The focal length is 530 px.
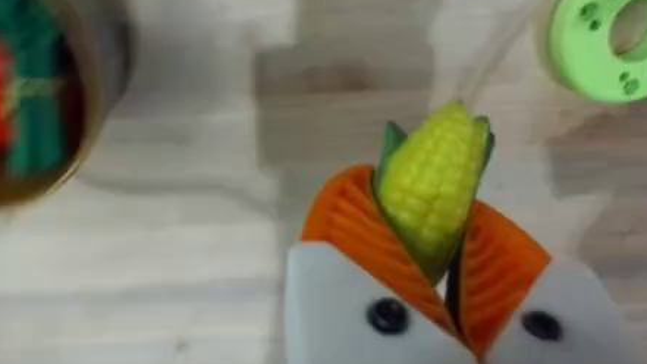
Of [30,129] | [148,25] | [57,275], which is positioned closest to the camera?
[30,129]

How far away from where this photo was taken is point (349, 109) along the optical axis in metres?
0.351

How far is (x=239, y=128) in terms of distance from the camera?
1.131 ft

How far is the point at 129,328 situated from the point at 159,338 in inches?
0.88

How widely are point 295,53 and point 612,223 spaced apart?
25.4cm

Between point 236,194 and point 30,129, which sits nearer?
point 30,129

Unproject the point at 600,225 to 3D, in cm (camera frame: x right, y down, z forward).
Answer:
(19.5, 3.1, 39.6)

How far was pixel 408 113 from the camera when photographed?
14.03 inches

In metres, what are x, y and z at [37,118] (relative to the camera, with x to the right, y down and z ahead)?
(-0.145, -0.032, 0.260)

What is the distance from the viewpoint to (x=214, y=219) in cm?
35.9

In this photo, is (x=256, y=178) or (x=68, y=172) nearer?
(x=68, y=172)

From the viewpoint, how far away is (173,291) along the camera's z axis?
1.209 feet

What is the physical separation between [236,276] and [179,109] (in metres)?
0.123

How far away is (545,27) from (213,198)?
237 millimetres

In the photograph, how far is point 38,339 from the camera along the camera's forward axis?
365mm

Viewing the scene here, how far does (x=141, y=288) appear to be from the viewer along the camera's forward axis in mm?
365

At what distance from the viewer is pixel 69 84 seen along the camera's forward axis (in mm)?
271
